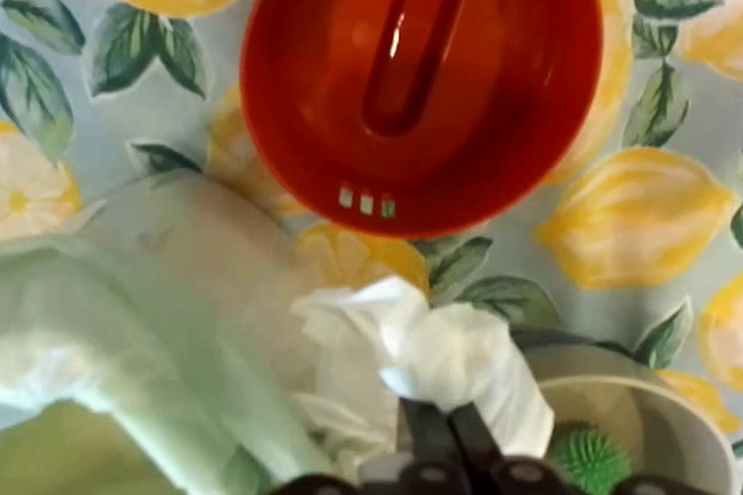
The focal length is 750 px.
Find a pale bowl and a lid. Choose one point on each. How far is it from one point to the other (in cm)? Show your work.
Pale bowl: pixel (704, 448), depth ~ 35.1 cm
Lid: pixel (496, 101), depth ~ 30.9 cm
Difference in the image plane ~ 18.4 cm
Depth difference = 35.1 - 30.9 = 4.2 cm
Straight-line distance = sqrt(difference in the image plane**2 + depth difference**2) = sqrt(18.4**2 + 4.2**2) = 18.9 cm
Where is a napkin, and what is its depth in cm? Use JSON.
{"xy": [461, 361], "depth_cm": 16.3}
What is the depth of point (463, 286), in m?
0.374
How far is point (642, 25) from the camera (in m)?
0.301
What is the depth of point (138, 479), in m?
0.408
